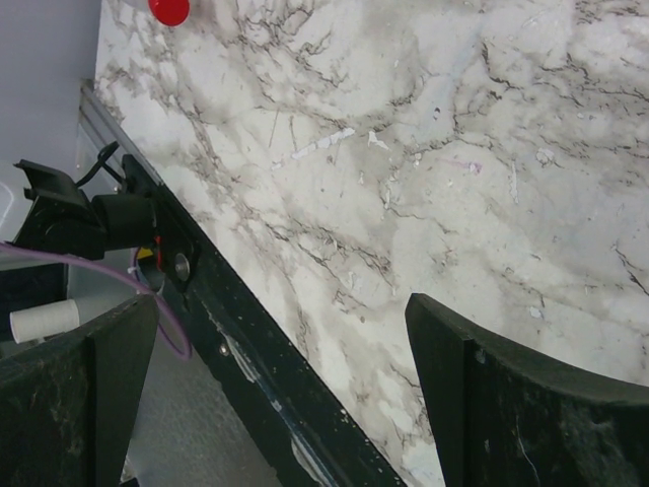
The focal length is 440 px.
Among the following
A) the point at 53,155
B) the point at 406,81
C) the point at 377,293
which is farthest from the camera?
the point at 53,155

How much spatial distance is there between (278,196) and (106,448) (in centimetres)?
25.6

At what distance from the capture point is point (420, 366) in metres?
0.14

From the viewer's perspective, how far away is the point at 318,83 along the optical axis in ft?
0.98

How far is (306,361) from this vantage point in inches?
13.64

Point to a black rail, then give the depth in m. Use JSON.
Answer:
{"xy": [271, 374], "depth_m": 0.381}

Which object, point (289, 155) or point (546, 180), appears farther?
point (289, 155)

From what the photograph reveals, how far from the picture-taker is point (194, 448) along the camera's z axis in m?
0.52

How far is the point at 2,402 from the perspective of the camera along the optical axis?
0.07 meters

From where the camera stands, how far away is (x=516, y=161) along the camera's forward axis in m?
0.21

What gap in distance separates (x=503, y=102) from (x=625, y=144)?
0.06 metres

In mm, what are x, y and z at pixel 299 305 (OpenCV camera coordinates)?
(-20, 49, 342)

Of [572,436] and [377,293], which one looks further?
[377,293]

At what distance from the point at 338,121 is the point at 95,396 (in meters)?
0.23

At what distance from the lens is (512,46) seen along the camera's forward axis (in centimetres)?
20.9

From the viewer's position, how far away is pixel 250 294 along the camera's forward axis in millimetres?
389

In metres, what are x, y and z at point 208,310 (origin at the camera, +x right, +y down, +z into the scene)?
(-0.119, 0.069, 0.443)

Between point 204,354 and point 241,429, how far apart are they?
3.43 inches
